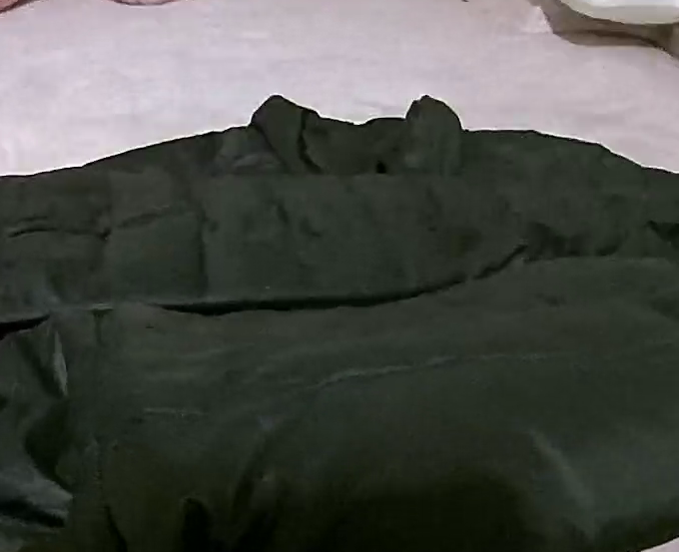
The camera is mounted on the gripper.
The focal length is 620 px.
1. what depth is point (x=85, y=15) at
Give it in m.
0.818 m
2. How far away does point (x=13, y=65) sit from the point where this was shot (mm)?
631 mm
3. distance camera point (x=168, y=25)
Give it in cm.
78.0 cm
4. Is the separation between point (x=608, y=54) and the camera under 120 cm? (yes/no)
yes
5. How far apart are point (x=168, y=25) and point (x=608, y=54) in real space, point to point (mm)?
725 mm
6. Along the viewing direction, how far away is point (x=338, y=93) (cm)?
61.9 cm
